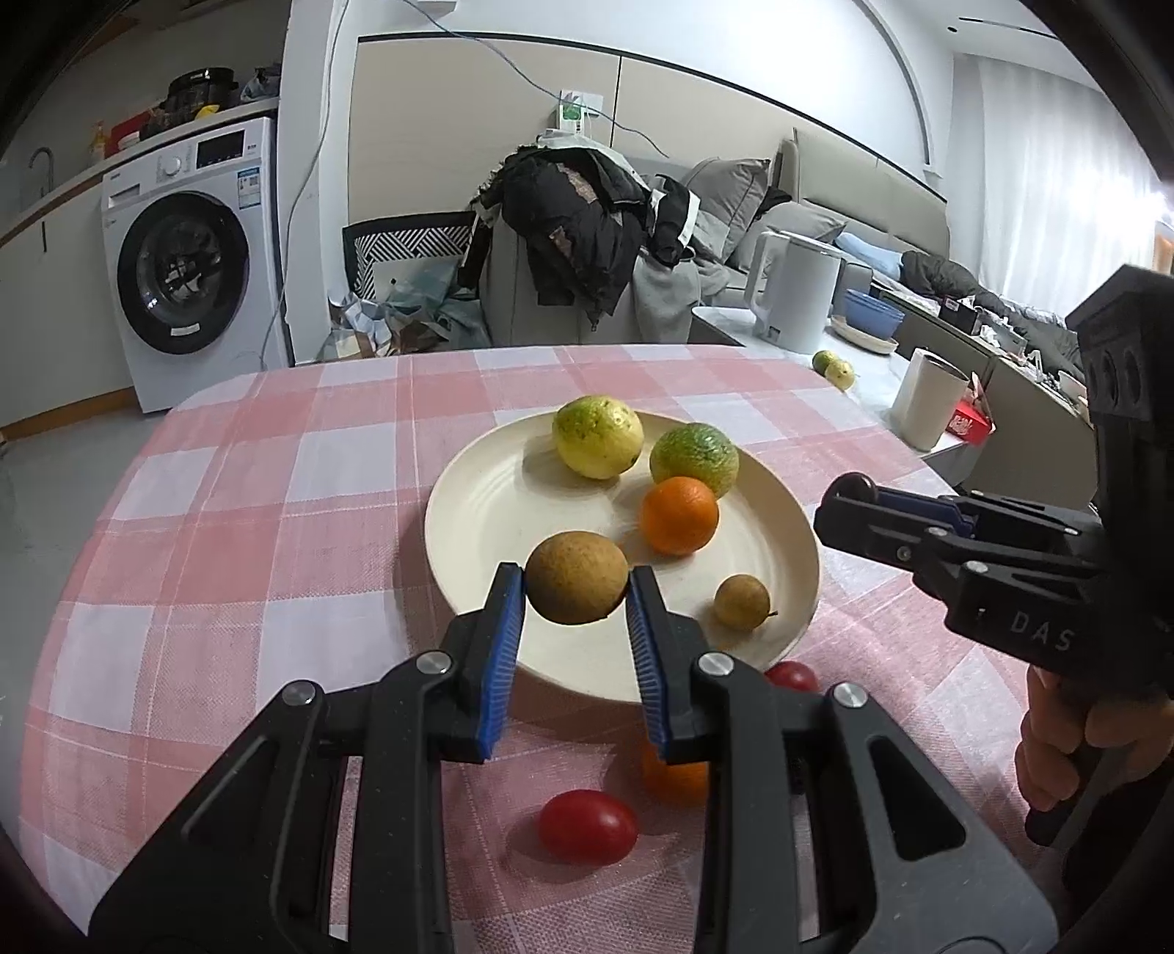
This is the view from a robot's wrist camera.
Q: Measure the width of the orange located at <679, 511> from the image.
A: The orange located at <679, 511>: about 39 mm.
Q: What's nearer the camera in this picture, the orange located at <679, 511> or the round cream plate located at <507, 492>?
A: The orange is nearer the lens.
